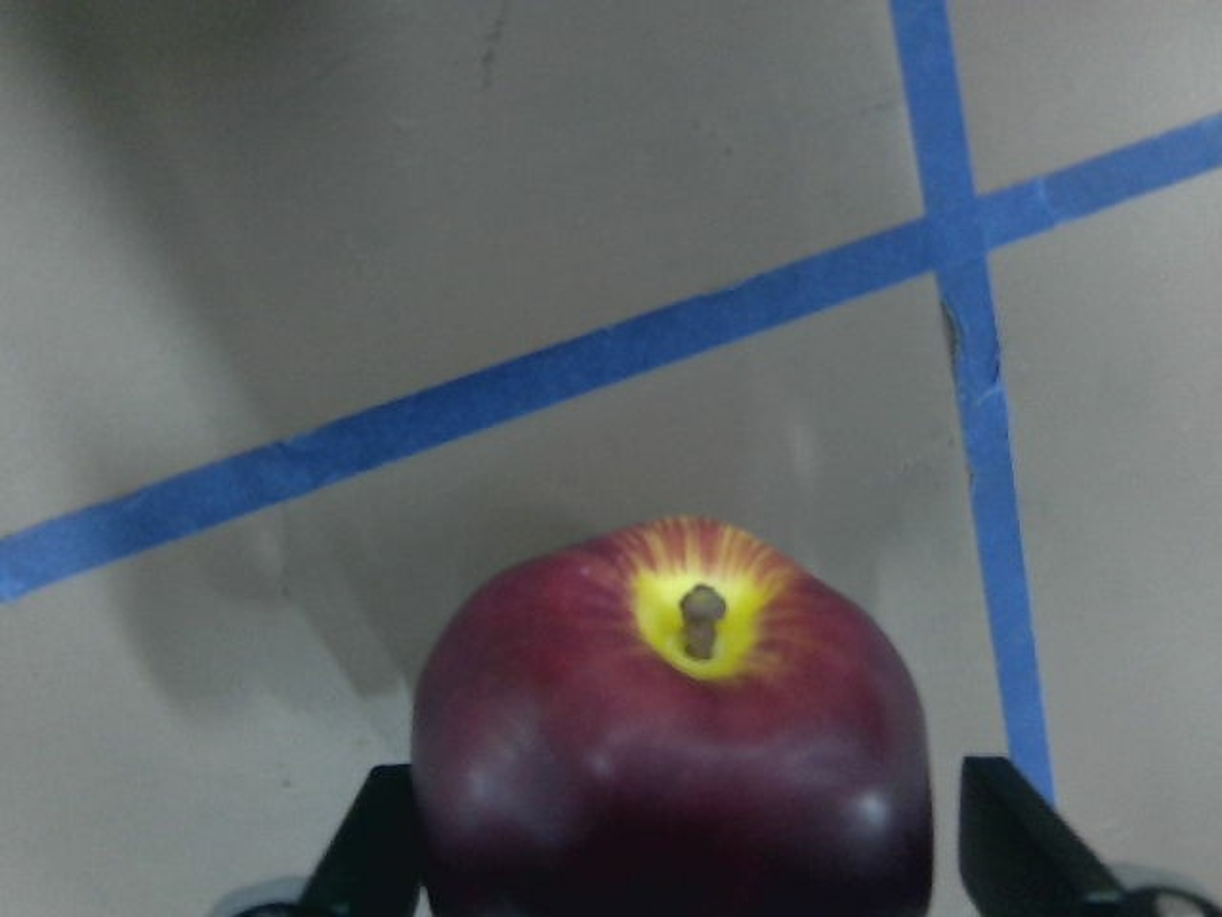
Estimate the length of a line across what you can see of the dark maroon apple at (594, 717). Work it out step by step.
Real span ≈ 8.3 cm
Edges: (413, 717), (923, 717)
Apparent span = 923 - 413 = 510 px
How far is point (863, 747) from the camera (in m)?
0.129
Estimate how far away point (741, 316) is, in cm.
15.5
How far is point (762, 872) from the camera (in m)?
0.117
